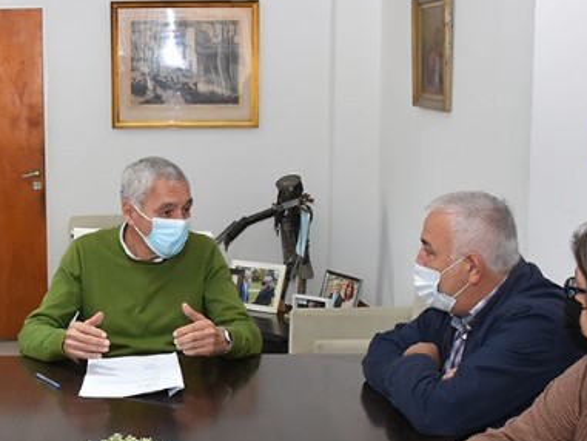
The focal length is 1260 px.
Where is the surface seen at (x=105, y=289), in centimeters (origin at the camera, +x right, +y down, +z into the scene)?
(-58, 21, 388)

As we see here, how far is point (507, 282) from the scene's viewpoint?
3.09m

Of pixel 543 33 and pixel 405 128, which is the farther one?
pixel 405 128

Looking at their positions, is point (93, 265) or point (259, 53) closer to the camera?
point (93, 265)

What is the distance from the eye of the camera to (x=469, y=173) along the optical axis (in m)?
5.46

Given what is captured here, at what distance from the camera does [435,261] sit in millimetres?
3128

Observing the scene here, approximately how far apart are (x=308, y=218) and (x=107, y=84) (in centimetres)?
157

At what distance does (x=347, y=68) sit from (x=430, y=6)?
153 cm

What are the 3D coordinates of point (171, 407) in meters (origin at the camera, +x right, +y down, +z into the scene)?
(-0.29, 0.45, 3.00)

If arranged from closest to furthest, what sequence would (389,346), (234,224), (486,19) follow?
(389,346)
(486,19)
(234,224)

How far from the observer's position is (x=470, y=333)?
3.10 meters

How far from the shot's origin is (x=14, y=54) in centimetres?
757

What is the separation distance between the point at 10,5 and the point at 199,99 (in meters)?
1.27

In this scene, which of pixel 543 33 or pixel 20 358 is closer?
pixel 20 358

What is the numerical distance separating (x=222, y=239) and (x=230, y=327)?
315 cm

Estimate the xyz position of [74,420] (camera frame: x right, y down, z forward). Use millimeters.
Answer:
(-501, 457, 2853)

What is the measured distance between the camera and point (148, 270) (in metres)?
3.91

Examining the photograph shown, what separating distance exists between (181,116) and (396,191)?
1470 mm

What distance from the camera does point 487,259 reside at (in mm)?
3097

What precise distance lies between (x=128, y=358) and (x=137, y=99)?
4388 millimetres

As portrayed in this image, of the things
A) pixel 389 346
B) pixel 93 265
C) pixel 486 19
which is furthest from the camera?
pixel 486 19

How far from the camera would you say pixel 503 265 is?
3.12 metres

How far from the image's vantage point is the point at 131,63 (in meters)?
7.67
